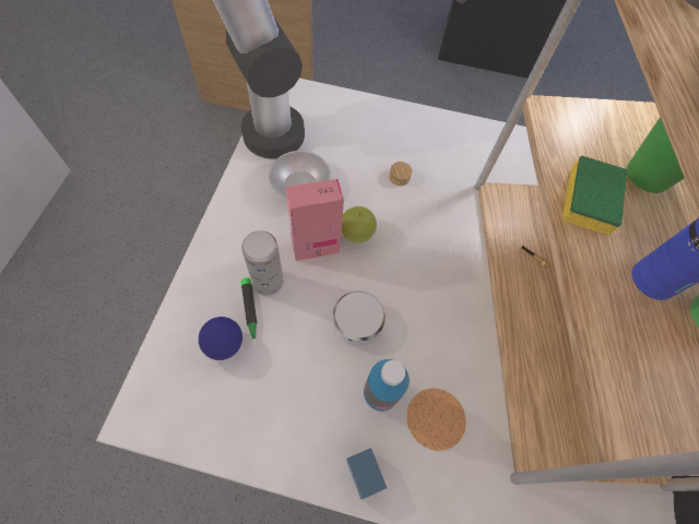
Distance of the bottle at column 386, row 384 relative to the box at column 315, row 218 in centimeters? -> around 26.7 centimetres
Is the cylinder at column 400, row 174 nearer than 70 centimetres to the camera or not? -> no
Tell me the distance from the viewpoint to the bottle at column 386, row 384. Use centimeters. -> around 60.3 centimetres
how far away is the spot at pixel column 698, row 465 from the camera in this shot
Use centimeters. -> around 33.9 centimetres
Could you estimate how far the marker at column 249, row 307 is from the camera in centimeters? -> around 74.7 centimetres
